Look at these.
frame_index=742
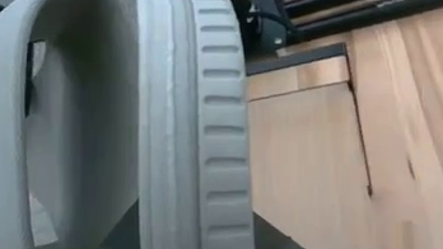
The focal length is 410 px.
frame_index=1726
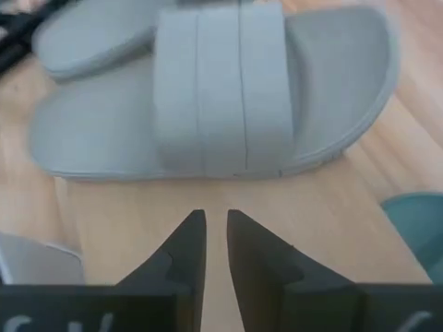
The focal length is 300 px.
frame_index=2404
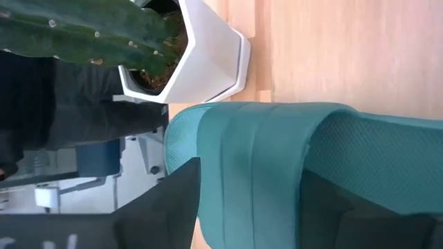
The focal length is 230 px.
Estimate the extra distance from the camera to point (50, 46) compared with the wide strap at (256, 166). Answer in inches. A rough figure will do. about 3 inches
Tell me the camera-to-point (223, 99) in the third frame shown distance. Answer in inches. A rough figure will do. about 14 inches
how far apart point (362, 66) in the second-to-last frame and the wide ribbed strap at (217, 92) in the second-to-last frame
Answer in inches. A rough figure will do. about 3 inches
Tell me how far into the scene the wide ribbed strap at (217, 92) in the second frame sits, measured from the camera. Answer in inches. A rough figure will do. about 6 inches
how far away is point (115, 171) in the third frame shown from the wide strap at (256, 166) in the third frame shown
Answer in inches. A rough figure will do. about 57 inches
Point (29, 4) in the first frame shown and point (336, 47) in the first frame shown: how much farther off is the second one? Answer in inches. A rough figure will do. about 17 inches
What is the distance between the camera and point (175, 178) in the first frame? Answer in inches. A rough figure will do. about 3 inches
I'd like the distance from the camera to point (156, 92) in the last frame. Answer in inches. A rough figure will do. about 10 inches
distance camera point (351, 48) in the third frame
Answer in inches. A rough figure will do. about 5 inches
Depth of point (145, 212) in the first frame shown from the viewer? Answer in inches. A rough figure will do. about 3 inches
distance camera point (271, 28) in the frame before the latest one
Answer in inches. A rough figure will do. about 6 inches
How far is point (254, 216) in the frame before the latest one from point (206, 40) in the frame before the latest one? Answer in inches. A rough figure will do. about 4 inches
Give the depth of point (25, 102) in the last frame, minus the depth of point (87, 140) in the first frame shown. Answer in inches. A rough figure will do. 21 inches
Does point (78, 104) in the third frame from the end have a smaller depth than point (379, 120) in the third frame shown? no
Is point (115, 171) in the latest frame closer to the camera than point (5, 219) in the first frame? no
